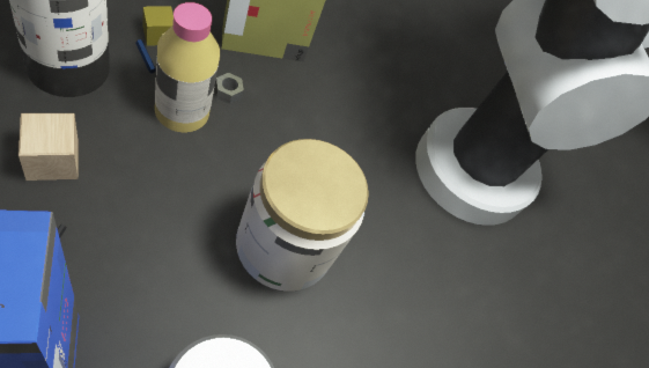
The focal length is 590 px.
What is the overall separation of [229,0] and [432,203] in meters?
0.282

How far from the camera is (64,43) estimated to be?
48.0 centimetres

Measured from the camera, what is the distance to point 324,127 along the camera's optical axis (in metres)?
0.602

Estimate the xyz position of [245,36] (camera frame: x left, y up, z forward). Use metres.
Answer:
(0.082, 0.152, 0.604)

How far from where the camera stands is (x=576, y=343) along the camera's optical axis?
55.4 centimetres

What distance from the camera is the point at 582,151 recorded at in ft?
2.261

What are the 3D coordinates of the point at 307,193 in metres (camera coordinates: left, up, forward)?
(0.013, -0.007, 0.421)

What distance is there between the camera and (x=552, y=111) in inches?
17.66

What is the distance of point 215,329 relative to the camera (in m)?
0.466

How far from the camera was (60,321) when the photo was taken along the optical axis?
1.118 feet

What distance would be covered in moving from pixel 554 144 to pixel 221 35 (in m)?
0.353

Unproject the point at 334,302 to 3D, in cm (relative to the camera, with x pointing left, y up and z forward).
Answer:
(-0.9, -10.3, 50.7)

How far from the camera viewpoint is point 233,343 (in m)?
0.429

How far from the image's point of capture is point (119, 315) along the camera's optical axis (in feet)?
1.476
